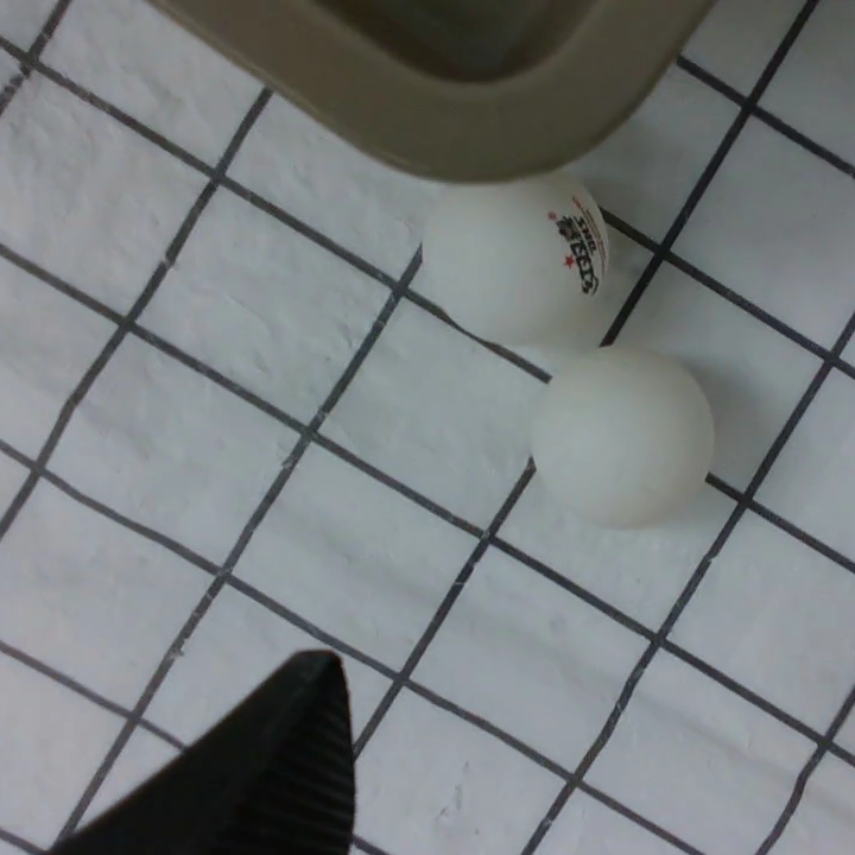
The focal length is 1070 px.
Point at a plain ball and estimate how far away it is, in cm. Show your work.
Location: (625, 435)
Opposite edges: (532, 437), (714, 437)
Size in pixels = 714 - 532 = 182 px
Real size ~ 4.0 cm
Distance = focal length * real size / size in pixels = 1070 * 4.0 / 182 = 23.5 cm
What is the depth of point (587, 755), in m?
0.261
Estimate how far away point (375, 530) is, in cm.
25.7
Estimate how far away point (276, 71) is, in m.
0.167
